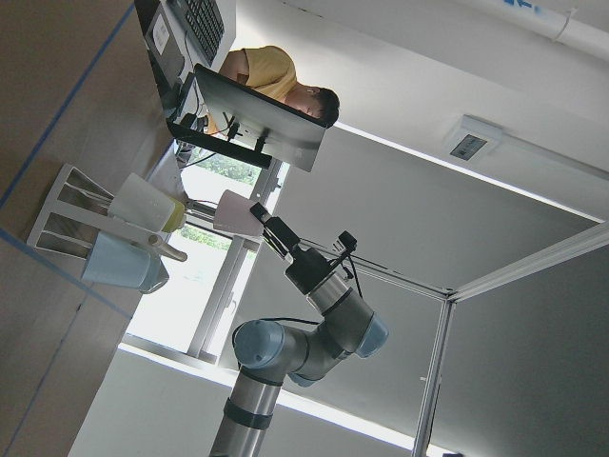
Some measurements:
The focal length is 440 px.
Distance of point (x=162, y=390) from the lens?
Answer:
2.290 m
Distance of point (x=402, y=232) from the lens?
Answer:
2.829 m
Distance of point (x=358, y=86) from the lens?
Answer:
2.557 m
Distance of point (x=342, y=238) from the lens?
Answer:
0.817 m
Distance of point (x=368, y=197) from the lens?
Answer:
2.869 m
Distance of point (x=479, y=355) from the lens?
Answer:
2.645 m
